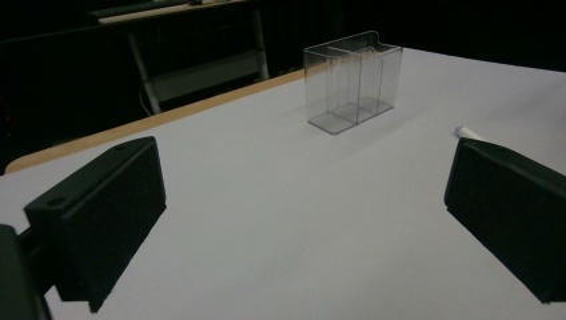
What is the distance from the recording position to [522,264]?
0.07 m

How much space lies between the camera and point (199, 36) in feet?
6.88

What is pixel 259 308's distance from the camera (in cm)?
20.1

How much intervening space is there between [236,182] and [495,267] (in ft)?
0.80

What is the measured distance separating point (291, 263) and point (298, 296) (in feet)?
0.09

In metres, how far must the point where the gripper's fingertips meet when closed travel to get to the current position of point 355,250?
0.15

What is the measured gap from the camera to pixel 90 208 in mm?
61

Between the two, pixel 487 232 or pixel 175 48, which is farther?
pixel 175 48

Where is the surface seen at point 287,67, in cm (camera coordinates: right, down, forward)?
(4.4, -90.1, 280.4)

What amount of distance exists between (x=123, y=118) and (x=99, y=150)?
1705 millimetres

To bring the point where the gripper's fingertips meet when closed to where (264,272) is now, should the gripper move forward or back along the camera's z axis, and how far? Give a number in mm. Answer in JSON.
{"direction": "forward", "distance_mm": 114}

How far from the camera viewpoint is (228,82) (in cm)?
224.1

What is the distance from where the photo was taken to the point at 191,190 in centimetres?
32.3

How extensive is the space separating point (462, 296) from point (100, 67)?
6.824 feet

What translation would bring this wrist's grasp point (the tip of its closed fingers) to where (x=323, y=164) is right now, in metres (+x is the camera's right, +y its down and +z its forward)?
(0.037, 0.003, 0.224)

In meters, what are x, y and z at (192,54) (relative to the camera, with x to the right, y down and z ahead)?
(-0.662, -0.782, 2.120)

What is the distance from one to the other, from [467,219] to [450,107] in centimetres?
39.9

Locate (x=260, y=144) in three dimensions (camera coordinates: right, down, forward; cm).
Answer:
(-3.0, -2.1, 38.9)

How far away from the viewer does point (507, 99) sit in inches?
16.58

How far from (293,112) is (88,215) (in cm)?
41.1

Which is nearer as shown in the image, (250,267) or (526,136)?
(250,267)

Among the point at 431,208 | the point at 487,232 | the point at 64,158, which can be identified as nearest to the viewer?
the point at 487,232

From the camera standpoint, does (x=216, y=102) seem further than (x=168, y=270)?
Yes

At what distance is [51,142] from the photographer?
5.956 ft

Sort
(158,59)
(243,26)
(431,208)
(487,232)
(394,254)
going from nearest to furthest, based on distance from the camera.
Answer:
(487,232), (394,254), (431,208), (158,59), (243,26)

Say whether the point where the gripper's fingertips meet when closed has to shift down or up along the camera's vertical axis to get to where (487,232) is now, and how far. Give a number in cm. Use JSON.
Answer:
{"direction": "down", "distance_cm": 1.8}

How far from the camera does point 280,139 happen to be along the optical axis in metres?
0.40
